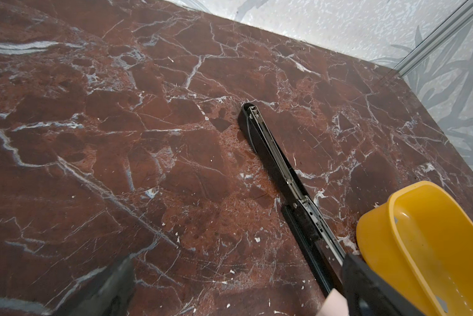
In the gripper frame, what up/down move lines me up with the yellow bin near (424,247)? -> down: 18.4 centimetres
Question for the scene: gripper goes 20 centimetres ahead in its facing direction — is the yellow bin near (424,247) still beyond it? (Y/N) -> N
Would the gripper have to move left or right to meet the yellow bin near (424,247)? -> right
